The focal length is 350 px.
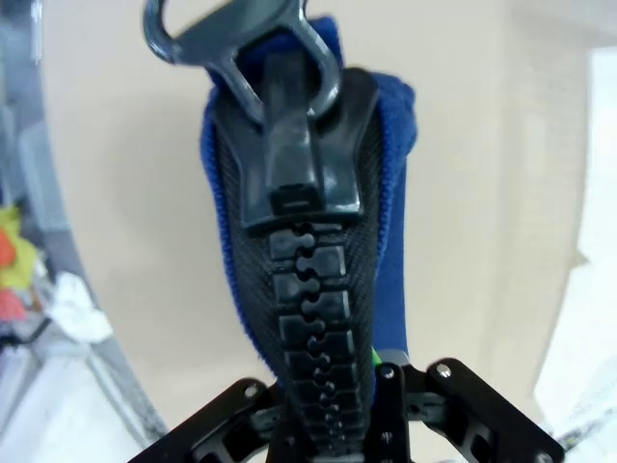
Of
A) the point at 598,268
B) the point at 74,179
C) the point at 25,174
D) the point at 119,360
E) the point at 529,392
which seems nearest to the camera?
the point at 74,179

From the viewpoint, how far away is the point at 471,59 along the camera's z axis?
0.665ft

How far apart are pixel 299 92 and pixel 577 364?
0.38 metres

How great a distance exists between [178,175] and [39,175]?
47.72 inches

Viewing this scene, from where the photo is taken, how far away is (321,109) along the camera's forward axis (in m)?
0.07

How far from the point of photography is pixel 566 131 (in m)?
0.23

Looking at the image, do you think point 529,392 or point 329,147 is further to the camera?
point 529,392

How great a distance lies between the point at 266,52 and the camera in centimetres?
6.6

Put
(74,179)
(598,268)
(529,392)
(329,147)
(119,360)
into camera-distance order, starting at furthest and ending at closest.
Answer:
1. (119,360)
2. (529,392)
3. (598,268)
4. (74,179)
5. (329,147)

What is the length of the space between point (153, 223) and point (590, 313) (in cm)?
38.6

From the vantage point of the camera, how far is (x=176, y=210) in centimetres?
22.8

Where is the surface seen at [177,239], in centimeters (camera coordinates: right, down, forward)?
(-9.3, 0.2, 23.6)

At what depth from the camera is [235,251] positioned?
6.9 cm

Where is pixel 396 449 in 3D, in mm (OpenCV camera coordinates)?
(22, 53, 74)

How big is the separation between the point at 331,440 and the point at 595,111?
0.32 meters

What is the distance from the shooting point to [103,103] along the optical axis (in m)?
0.19

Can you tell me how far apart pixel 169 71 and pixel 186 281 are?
14.9 cm

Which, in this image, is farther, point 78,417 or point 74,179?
point 78,417

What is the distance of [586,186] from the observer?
9.73 inches

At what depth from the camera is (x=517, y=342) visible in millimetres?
312

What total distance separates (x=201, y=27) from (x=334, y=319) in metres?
0.07

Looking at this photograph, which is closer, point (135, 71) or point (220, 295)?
point (135, 71)

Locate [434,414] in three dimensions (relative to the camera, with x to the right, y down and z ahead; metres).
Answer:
(0.040, 0.057, 0.097)
